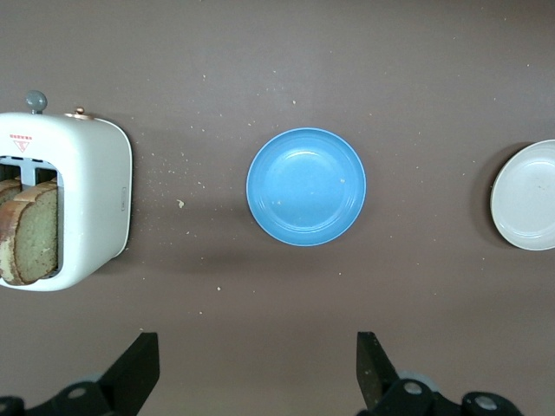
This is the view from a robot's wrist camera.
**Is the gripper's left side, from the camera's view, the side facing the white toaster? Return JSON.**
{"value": "yes"}

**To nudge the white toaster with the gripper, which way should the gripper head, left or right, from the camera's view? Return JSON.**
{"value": "left"}

